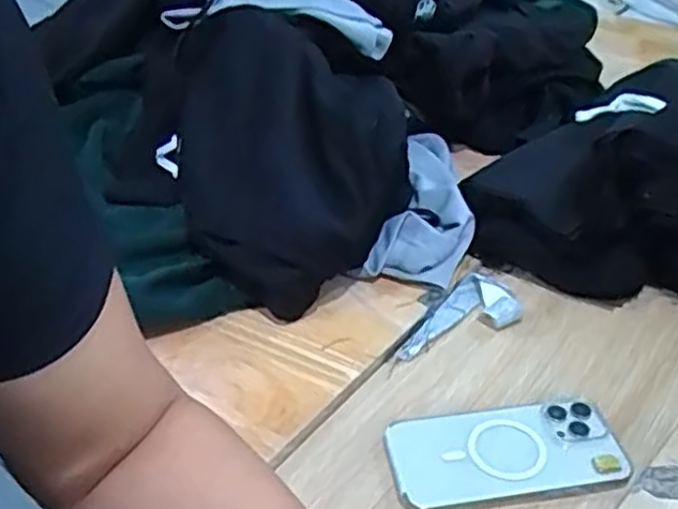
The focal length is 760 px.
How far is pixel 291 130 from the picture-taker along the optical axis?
0.694 meters

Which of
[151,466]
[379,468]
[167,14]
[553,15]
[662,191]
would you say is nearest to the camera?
[151,466]

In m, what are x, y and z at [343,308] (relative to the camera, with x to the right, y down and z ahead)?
(0.004, 0.047, 0.656)

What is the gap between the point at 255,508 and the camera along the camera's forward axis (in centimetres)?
31.7

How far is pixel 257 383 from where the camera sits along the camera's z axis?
57.9cm

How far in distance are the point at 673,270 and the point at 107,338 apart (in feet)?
1.737

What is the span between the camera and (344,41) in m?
0.810

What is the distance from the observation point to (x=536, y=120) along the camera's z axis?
92.5 centimetres

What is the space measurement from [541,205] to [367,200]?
7.06 inches

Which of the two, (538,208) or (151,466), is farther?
(538,208)

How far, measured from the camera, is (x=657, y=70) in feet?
2.943

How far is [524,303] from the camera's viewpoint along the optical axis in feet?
2.197

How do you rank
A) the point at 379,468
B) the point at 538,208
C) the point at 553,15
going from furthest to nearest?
1. the point at 553,15
2. the point at 538,208
3. the point at 379,468

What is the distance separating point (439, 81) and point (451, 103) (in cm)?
2.9

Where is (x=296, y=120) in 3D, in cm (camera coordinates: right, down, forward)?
(-3.9, -12.2, 69.4)

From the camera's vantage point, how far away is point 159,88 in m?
0.791

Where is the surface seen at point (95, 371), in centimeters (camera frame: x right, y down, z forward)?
(-9.6, 4.6, 30.2)

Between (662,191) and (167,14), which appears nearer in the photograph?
(662,191)

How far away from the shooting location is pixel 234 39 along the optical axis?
0.756 meters

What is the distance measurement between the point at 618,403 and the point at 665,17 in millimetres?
1013

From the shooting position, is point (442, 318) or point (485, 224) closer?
point (442, 318)

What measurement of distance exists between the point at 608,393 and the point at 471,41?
45.4 centimetres

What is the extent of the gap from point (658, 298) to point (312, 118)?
359 millimetres
